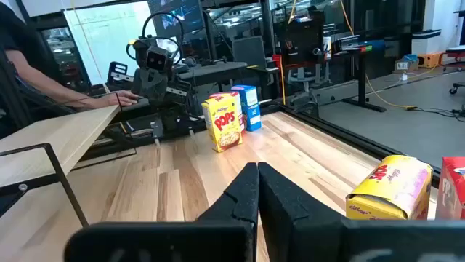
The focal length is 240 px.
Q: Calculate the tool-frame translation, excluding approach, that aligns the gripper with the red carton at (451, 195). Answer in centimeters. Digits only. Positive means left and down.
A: (-16.3, 5.9)
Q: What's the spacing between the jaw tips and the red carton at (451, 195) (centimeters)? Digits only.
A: 18.4
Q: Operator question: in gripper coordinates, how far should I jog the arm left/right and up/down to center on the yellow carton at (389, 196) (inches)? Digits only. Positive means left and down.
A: (-3.9, 1.8)
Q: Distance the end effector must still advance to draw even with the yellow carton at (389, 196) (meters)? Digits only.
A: 0.044
